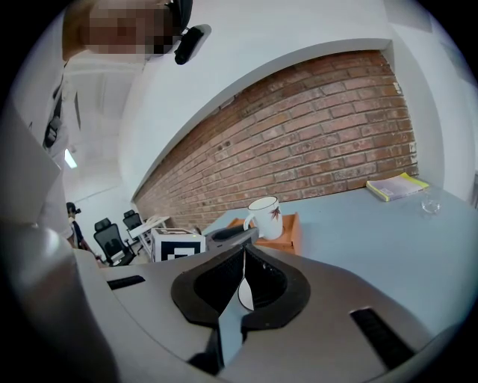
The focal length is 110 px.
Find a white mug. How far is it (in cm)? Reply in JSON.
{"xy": [267, 218], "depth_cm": 24.1}
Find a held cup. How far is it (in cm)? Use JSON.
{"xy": [246, 294], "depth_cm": 20.2}
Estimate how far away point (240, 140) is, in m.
0.631
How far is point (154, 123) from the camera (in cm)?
79.4
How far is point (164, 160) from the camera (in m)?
1.105
